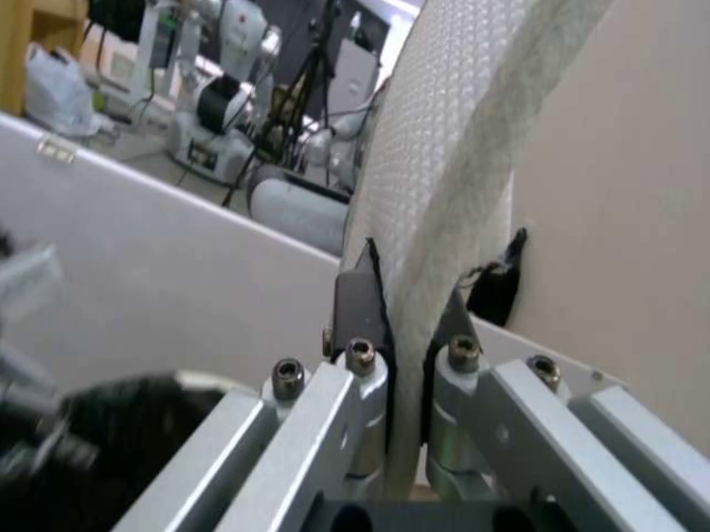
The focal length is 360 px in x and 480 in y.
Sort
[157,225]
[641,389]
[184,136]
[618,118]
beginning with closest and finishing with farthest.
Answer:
[157,225] → [641,389] → [618,118] → [184,136]

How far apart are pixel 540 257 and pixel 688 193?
506 millimetres

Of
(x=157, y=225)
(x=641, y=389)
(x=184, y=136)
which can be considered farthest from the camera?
(x=184, y=136)

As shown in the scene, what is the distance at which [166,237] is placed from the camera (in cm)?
62.9

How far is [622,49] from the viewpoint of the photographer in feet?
4.52

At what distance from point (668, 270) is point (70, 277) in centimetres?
153.7

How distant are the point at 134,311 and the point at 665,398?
1395mm

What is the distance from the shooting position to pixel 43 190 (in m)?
0.56

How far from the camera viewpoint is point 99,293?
2.062 feet

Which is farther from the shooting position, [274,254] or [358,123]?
[358,123]

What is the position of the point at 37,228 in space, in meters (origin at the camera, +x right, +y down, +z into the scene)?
(-0.508, -0.045, 0.575)

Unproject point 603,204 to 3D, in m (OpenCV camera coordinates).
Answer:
(0.922, -0.172, 1.328)

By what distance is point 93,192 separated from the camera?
1.895ft

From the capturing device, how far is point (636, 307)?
1.17 meters

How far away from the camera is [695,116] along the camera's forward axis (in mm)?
1127

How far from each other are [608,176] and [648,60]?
32.6cm

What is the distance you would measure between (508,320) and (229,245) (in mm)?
1333

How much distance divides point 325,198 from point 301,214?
0.10 m

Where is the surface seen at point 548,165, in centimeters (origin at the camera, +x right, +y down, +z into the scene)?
(85.2, -33.2, 157.9)

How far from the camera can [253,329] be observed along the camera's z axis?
72.8 cm

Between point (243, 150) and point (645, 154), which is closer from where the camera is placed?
point (645, 154)

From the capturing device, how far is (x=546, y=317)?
144.6cm

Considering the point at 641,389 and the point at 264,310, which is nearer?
the point at 264,310
